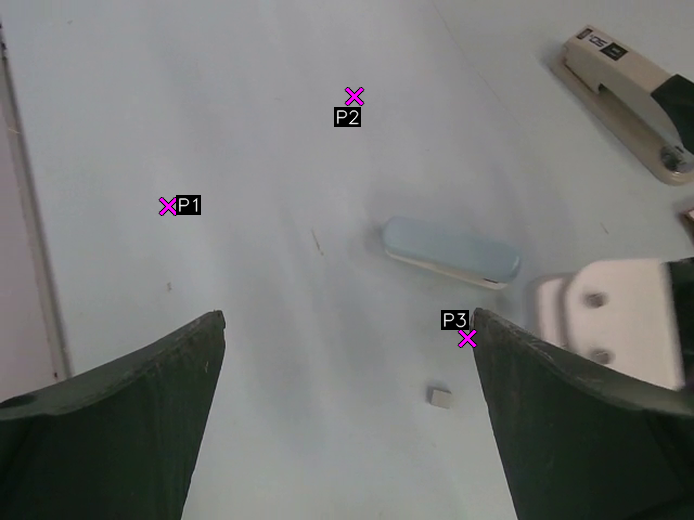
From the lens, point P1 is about 40 centimeters away.
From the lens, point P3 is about 35 centimeters away.
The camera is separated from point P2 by 40 centimeters.
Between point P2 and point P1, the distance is 20 centimeters.
